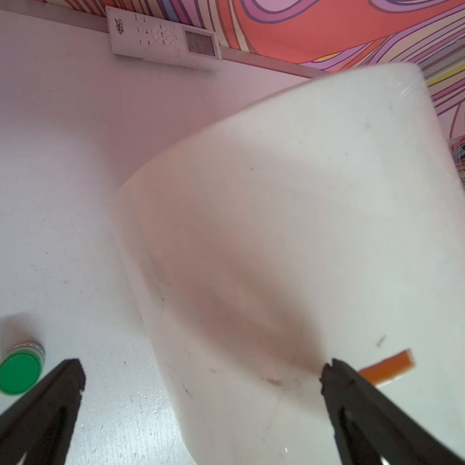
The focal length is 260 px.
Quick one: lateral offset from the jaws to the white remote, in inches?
2.3 inches to the left

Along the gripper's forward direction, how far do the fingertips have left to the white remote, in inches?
13.0 inches

